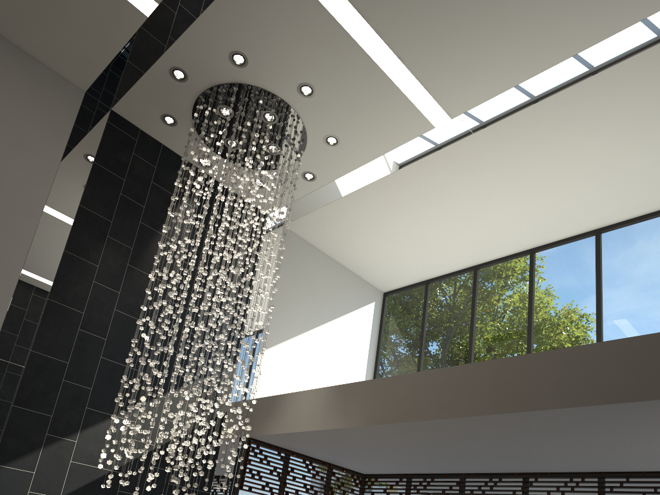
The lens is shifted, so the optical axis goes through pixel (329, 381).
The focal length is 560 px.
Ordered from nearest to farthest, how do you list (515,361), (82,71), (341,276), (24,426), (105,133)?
(515,361)
(24,426)
(82,71)
(105,133)
(341,276)

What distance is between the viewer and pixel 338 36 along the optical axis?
5029 mm

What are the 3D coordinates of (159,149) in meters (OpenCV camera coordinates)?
(-2.05, -2.78, 6.68)

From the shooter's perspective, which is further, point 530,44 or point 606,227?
point 606,227

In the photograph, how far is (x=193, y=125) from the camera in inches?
250

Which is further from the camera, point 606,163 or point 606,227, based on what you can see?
point 606,227

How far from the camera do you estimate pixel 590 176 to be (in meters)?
6.24

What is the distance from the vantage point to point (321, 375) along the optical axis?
8179 millimetres

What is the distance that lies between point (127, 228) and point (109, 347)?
1.39m

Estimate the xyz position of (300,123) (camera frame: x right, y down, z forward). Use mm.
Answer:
(-321, -2819, 6082)

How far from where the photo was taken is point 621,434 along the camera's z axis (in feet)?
15.3

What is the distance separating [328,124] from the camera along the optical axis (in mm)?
6045

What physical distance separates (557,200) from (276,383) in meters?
4.20

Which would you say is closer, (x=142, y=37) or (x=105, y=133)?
(x=142, y=37)

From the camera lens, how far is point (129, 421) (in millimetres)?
5201

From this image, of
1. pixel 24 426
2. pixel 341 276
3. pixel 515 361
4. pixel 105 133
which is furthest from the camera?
pixel 341 276

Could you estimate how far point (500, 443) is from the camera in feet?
18.1

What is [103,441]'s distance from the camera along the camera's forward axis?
577 cm

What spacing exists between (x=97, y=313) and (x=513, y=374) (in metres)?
4.24

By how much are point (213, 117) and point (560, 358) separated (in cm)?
453

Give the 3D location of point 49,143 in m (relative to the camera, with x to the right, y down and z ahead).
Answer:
(-2.90, -2.46, 5.75)

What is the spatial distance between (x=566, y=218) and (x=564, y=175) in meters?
0.83

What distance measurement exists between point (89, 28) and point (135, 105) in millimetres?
932
